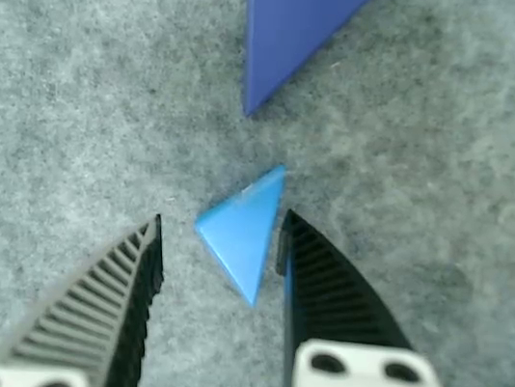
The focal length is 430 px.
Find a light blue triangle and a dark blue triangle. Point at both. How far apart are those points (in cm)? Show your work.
Light blue triangle: pixel (243, 233), depth ≈ 14.0 cm
Dark blue triangle: pixel (302, 5), depth ≈ 12.4 cm
Difference across the image ≈ 6.9 cm
Depth difference = 14.0 − 12.4 = 1.6 cm
Total distance = √(difference across the image² + depth difference²) = √(6.9² + 1.6²) = 7.1 cm
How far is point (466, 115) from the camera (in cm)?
14.0
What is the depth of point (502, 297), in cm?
15.3
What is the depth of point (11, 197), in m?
0.14
